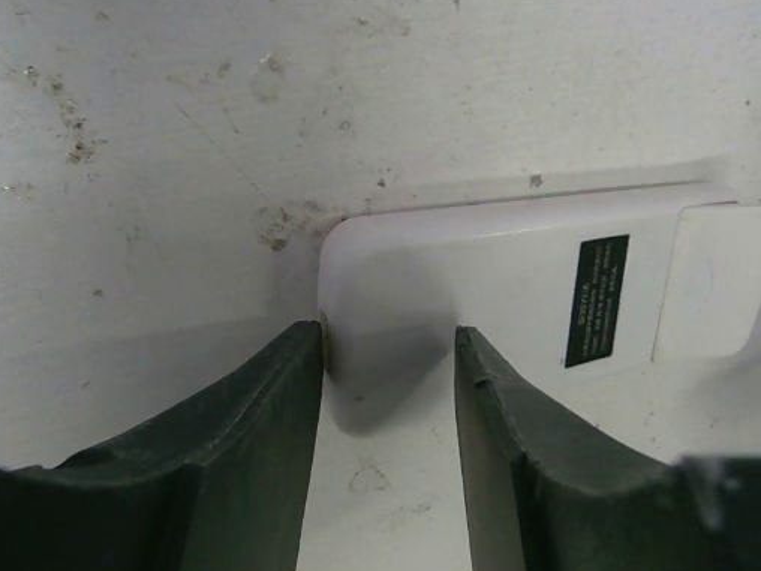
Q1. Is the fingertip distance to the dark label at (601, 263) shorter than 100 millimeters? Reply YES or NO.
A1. YES

